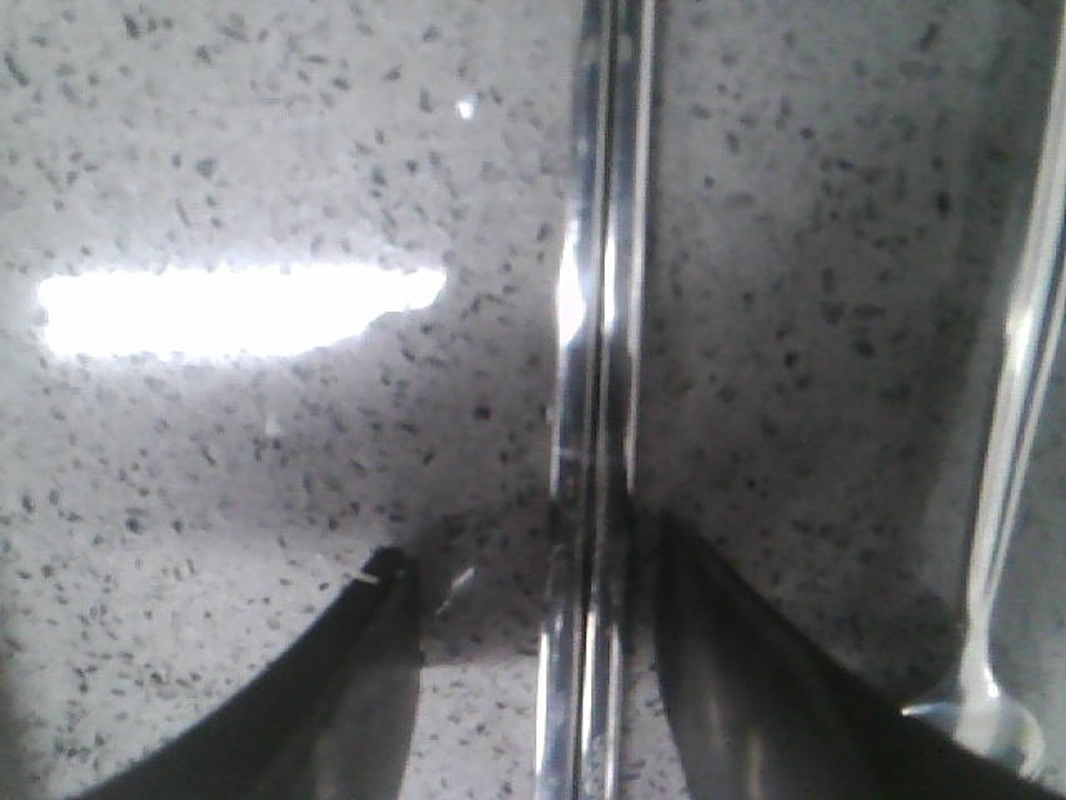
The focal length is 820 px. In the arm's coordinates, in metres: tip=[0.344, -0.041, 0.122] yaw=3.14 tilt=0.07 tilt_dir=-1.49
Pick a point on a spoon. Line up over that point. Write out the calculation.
Spoon: at (968, 707)
Where the gripper would land: (548, 573)
Offset right in the picture ~ 0.067 m
Offset up in the picture ~ -0.026 m
Picture right, in the arm's axes = (cos(yaw), sin(yaw)) = (cos(3.14), sin(3.14)) = (-1.000, 0.002)
Picture up, in the arm's axes = (-sin(yaw), cos(yaw)) = (-0.002, -1.000)
Move = offset right * picture right + offset up * picture up = 0.067 * (-1.000, 0.002) + (-0.026) * (-0.002, -1.000) = (-0.067, 0.026) m
Goal = tip + move = (0.344, -0.041) + (-0.067, 0.026) = (0.277, -0.015) m
Distance to move = sqrt((-0.067)**2 + 0.026**2) = 0.072 m
Lined up before the move (within 0.02 m)? 0.072 >= 0.02, so no
